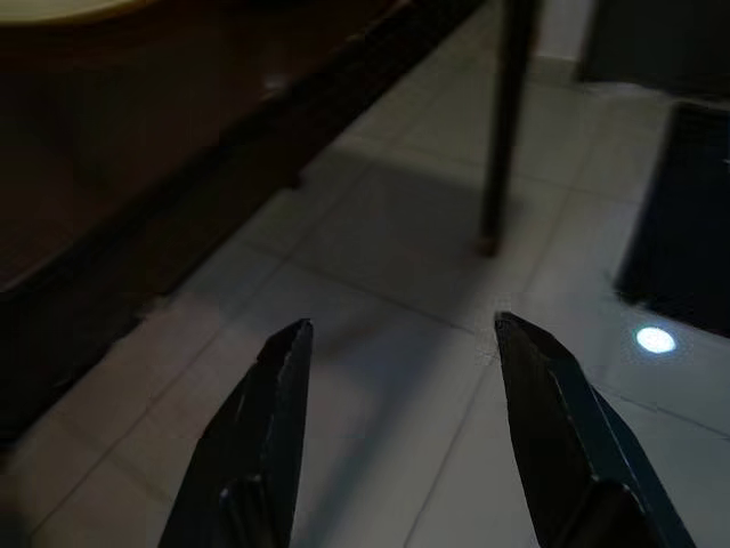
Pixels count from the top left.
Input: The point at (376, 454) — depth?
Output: Roughly 773 millimeters
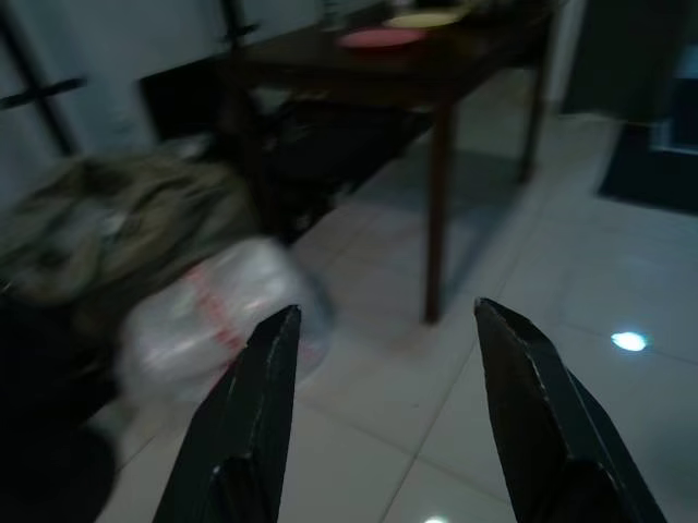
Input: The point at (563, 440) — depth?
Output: Roughly 71 millimeters
